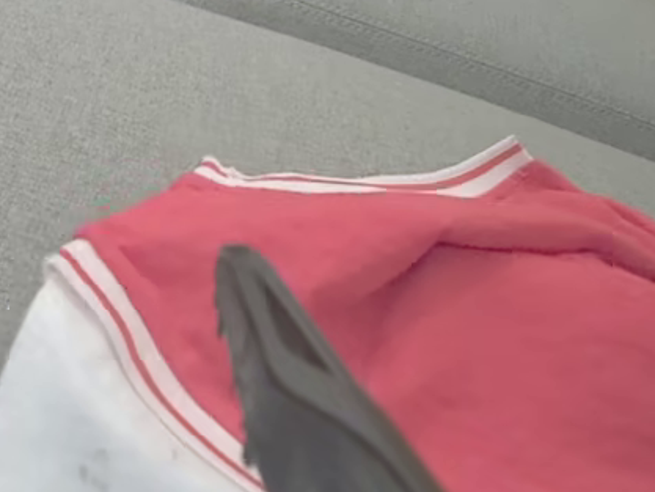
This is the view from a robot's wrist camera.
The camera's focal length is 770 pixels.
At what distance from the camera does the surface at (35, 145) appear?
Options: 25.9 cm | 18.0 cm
25.9 cm
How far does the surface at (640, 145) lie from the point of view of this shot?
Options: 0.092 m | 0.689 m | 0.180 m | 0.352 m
0.689 m
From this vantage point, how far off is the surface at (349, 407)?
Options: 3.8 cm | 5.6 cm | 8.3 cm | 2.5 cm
8.3 cm
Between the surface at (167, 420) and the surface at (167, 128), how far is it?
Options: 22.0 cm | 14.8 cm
14.8 cm
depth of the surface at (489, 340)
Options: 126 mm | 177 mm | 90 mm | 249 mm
249 mm
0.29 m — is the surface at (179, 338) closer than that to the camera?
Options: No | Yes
Yes
